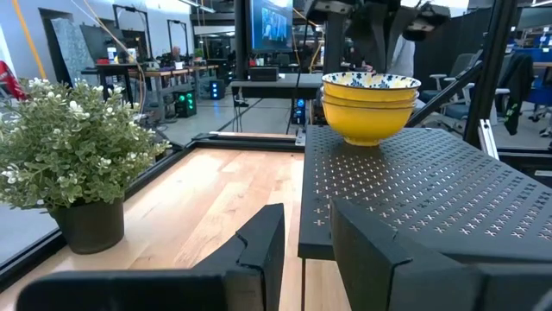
Input: The potted plant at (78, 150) is fixed in place; which horizontal direction should the bowl at (395, 92) be shifted to reach it?
a. left b. right
Output: a
Input: The bowl at (395, 92) remains still. In the picture, must the potted plant travel down or up to get to it?
a. up b. down
Output: a
Input: Is a 0.4 m forward movement of the gripper going to overshoot the potted plant with the fingertips?
a. Yes b. No
Output: a
Input: Would a 0.1 m advance of the gripper leave its fingertips short of the spot where they're even with the bowl at (395, 92)?
a. No b. Yes
Output: b
